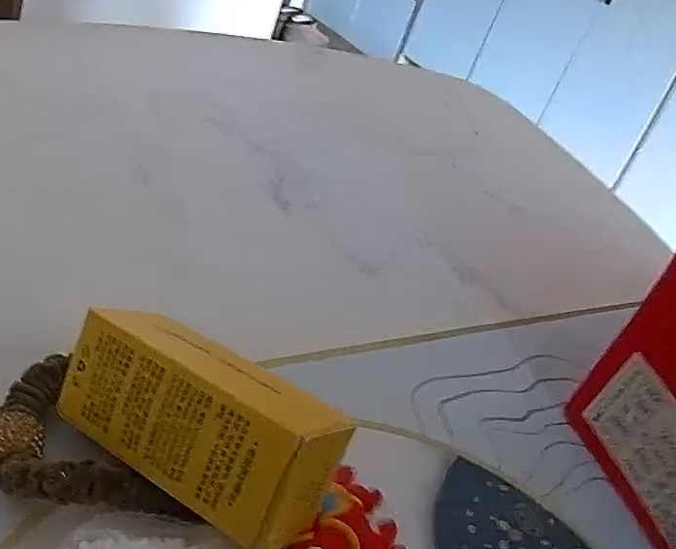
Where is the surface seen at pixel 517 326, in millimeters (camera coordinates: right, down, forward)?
(86, 22, 339)

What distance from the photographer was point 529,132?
23.41 inches

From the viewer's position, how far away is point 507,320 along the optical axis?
33.9 cm

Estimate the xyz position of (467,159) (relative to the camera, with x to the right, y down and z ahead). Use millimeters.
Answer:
(87, -78, 478)

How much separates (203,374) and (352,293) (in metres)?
0.14

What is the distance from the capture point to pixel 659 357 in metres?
0.27

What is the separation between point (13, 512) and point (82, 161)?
18.2cm

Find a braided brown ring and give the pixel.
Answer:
(36, 446)

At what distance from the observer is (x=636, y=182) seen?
2.05 metres

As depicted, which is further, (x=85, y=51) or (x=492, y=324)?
(x=85, y=51)

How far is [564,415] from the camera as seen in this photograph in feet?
0.99

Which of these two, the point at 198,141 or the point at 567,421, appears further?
the point at 198,141

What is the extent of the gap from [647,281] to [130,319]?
0.38 m

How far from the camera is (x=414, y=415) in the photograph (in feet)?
0.85

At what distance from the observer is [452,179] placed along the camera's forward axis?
1.442ft

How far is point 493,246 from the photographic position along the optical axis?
0.39m

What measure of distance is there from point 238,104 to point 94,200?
5.71 inches

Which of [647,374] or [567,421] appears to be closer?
[647,374]
